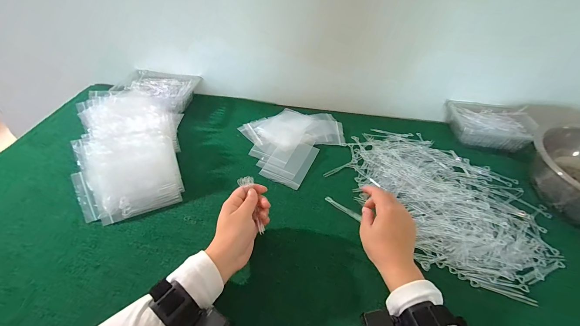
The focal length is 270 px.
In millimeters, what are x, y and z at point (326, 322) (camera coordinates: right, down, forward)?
(47, 204, 349)

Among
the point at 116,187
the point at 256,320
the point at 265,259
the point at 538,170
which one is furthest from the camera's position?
the point at 538,170

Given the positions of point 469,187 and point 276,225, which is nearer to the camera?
point 276,225

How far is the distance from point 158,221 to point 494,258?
20.72 inches

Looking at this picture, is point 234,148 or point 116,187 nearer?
point 116,187

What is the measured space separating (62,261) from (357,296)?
1.347ft

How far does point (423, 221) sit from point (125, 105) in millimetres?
588

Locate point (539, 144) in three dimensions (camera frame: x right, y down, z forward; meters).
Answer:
(0.459, -0.033, 0.503)

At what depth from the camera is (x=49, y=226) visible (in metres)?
0.42

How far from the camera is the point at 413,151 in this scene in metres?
0.60

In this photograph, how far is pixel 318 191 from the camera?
1.663ft

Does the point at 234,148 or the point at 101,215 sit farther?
the point at 234,148

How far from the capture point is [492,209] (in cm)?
48.6

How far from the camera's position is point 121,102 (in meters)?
0.53

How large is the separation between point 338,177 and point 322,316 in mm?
252

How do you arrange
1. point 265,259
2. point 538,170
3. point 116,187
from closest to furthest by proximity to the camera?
1. point 265,259
2. point 116,187
3. point 538,170

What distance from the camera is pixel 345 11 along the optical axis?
0.83 metres

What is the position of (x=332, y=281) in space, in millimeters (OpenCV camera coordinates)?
(59, 166, 382)

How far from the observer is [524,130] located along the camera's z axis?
602 millimetres

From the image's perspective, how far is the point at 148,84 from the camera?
66.6 centimetres

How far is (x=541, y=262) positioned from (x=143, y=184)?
25.35 inches

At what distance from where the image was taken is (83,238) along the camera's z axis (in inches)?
16.24

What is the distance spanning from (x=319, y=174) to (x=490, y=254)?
0.982 ft
